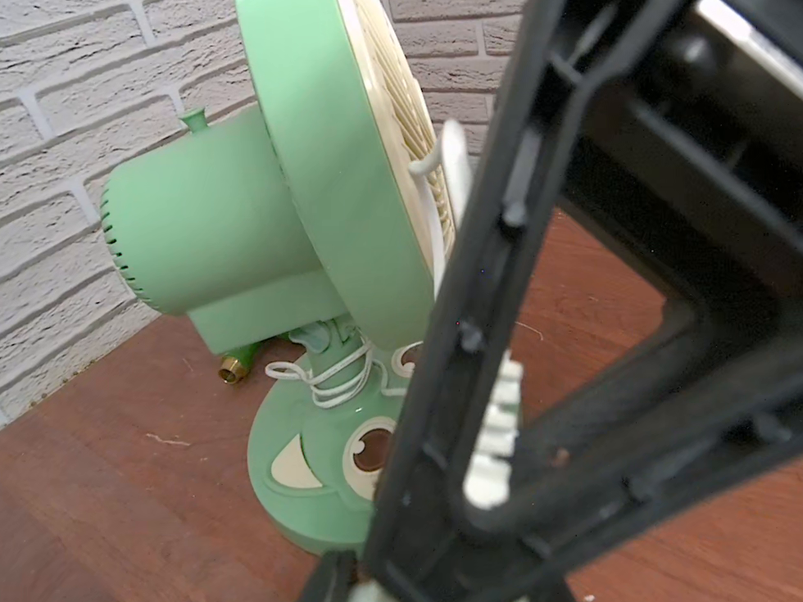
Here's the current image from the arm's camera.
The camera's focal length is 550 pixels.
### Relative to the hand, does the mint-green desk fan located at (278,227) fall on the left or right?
left

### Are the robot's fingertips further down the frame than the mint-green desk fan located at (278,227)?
yes

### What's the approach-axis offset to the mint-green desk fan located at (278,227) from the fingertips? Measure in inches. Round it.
about 8 in

